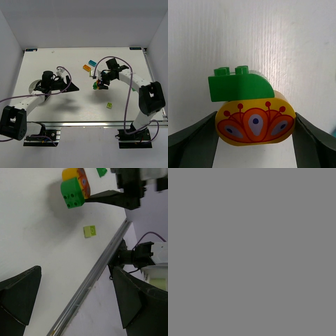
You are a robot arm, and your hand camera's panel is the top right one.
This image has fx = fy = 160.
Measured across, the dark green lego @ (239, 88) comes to 2.5 cm.
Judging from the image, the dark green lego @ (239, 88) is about 4.2 cm long.
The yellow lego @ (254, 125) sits 12.5 cm from the camera.
